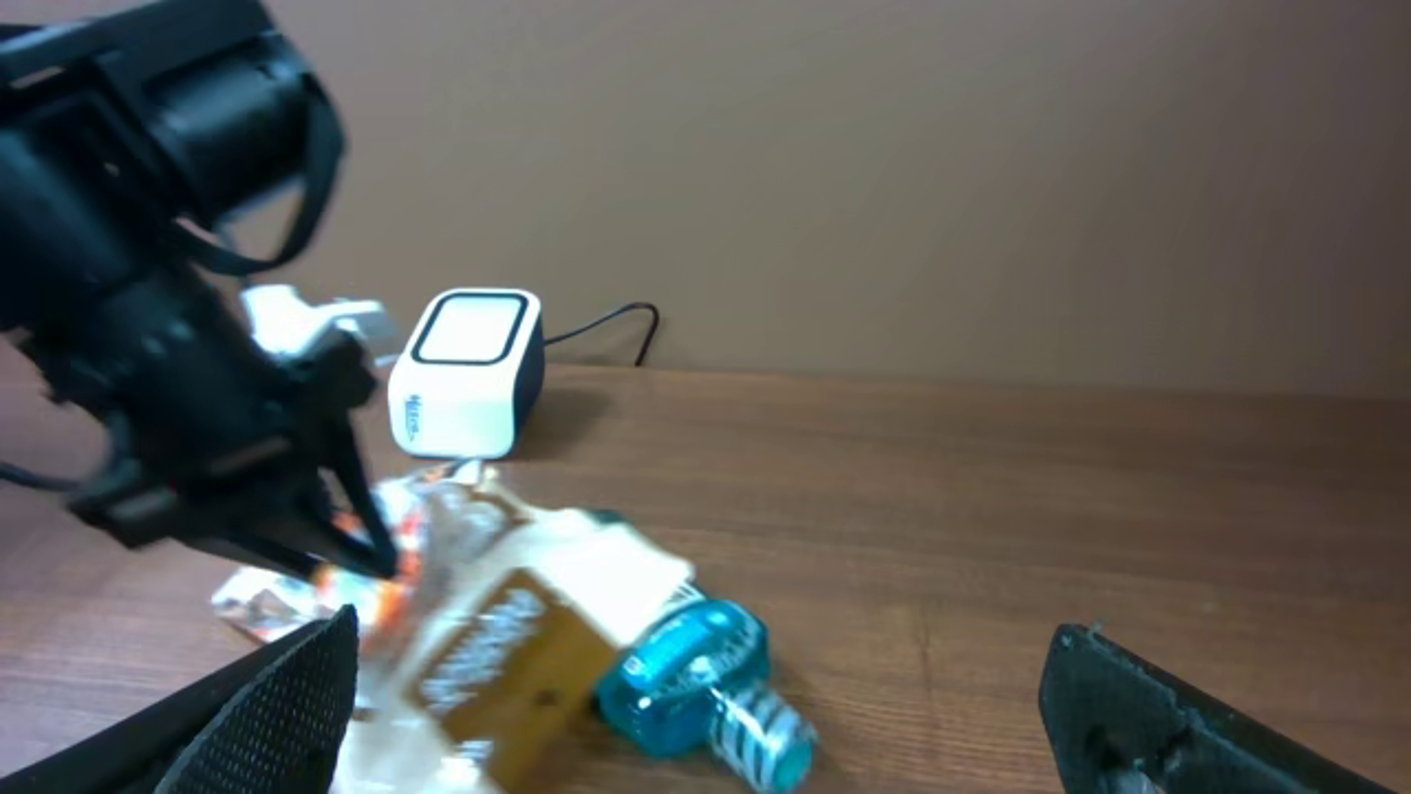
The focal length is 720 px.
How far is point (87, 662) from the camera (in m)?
0.334
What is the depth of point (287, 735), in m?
0.080
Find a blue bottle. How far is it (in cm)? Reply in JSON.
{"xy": [688, 698], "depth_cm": 26.1}
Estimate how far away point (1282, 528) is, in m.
0.425
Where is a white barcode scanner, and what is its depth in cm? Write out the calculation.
Position in the image: (468, 373)
Opposite edges: (391, 373), (543, 373)
Span in pixels = 543 - 391 = 152 px
Actual span ≈ 10.5 cm
Distance from the camera = focal length · actual span / span in pixels = 720 · 10.5 / 152 = 49.7 cm
